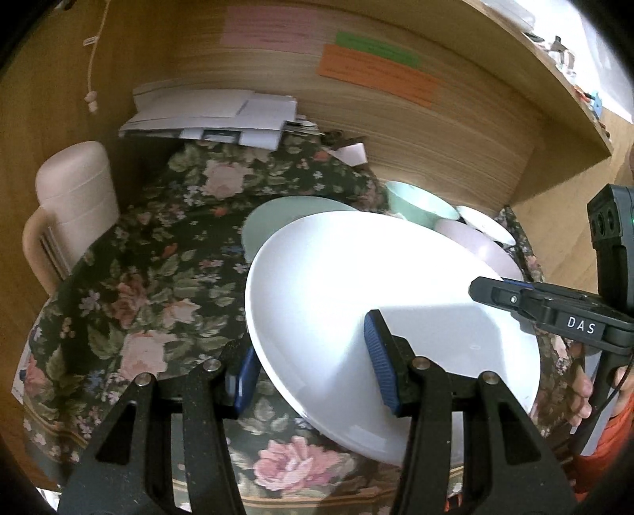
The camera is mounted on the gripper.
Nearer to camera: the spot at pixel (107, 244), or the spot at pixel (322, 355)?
The spot at pixel (322, 355).
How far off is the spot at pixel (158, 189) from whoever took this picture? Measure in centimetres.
25.5 cm.
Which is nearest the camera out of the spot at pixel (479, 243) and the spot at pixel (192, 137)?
The spot at pixel (192, 137).
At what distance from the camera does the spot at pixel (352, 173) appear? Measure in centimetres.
35.1 cm.
